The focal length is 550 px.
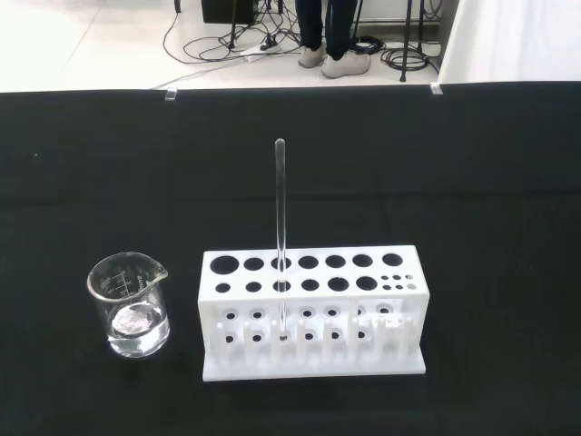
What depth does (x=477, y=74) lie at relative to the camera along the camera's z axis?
176.7 centimetres

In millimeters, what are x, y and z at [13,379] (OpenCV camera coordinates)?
(-287, 165, 575)

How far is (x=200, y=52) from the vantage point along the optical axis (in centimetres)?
281.6

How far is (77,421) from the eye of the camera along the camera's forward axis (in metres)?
0.539

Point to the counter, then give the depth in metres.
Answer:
[508, 181], 0.832 metres

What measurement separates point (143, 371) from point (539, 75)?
1.301 meters

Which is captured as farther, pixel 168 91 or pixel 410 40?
pixel 410 40

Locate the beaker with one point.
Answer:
[130, 305]

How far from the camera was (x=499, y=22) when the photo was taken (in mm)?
1624

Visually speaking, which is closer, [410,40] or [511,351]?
[511,351]

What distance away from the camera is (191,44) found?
2.890 metres

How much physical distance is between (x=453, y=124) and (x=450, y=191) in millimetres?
191

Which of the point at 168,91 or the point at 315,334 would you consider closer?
the point at 315,334

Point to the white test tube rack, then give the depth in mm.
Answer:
(310, 312), 557 mm

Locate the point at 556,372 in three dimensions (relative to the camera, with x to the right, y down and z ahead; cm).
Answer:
(27.3, 16.0, 58.0)

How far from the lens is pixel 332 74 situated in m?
2.717

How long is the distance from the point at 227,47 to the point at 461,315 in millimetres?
2506

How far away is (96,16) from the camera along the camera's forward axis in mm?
3146

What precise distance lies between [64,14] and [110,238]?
114.05 inches

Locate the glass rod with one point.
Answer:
[280,237]

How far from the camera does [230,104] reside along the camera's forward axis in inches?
39.95
